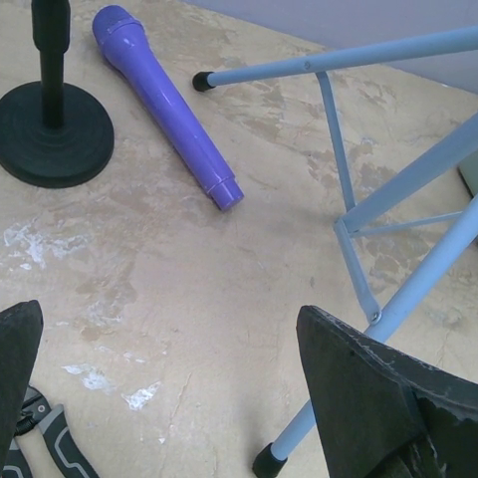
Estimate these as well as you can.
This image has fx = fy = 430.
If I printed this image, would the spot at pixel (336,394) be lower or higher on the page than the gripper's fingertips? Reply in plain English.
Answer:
The spot at pixel (336,394) is lower in the image.
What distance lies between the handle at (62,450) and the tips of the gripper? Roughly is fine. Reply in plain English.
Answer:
Distance from the claw tips to the handle at (62,450) is estimated at 20 cm.
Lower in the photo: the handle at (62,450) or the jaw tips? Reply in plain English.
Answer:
In the photo, the handle at (62,450) appears lower than the jaw tips.
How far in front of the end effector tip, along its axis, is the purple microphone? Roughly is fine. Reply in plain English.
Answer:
The forward offset of the purple microphone from the gripper's fingertips along the tool axis is 35 cm.
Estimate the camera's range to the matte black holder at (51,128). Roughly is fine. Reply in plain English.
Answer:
The z-distance from the camera to the matte black holder at (51,128) is 38 cm.
